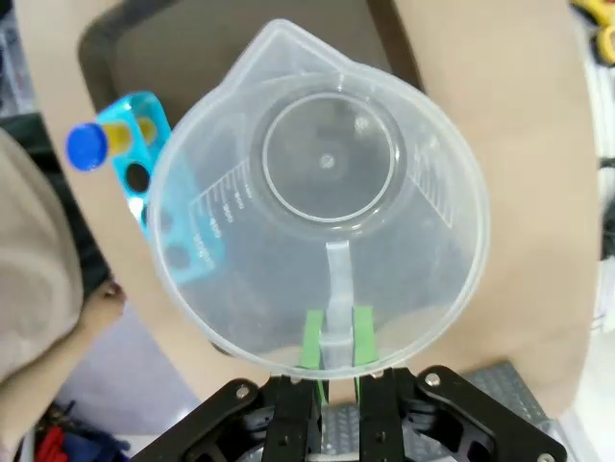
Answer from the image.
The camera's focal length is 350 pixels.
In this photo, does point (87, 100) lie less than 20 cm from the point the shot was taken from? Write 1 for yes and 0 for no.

0

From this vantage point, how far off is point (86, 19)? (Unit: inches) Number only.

10.3

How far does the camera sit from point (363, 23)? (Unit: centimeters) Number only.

26.6

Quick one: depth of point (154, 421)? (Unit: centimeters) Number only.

192.4

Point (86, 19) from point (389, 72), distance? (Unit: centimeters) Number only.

31.7

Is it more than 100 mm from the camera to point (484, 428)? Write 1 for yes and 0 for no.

0

